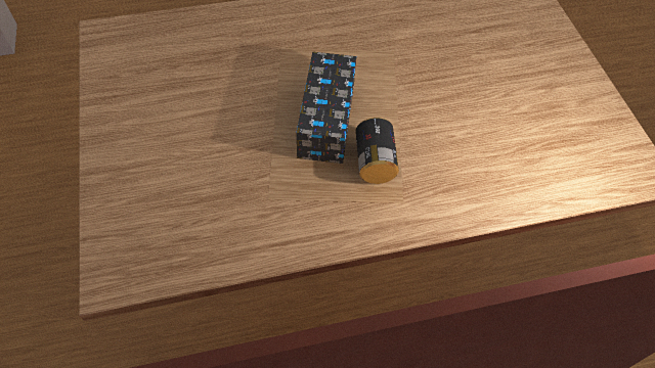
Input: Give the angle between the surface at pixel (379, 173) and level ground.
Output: 90°
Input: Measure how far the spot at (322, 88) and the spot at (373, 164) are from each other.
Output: 0.194 metres
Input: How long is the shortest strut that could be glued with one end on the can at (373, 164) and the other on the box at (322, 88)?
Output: 0.017 metres
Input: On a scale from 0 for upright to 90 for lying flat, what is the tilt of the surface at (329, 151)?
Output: 0°
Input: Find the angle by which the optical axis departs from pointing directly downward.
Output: 33°
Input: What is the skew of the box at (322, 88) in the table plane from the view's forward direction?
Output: 5°
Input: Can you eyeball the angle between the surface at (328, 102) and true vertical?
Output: 90°
